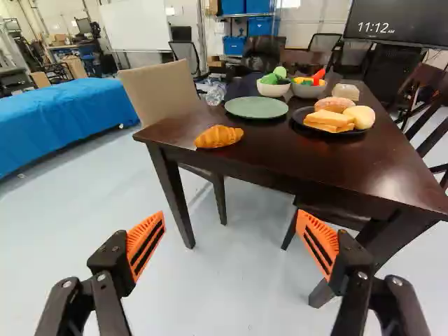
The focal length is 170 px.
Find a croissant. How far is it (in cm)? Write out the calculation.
Location: (219, 136)
Endpoints: (197, 136), (242, 136)
Size in the image = 242 - 197 = 45 px
True size ≈ 12.6 cm
Distance = focal length · true size / size in the image = 170 · 12.6 / 45 = 47.6 cm
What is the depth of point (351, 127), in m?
0.496
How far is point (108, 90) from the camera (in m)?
1.666
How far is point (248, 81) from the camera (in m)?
1.102
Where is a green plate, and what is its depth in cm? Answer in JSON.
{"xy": [256, 106], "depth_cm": 70.6}
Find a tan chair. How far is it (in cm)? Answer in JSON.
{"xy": [157, 92], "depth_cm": 94.0}
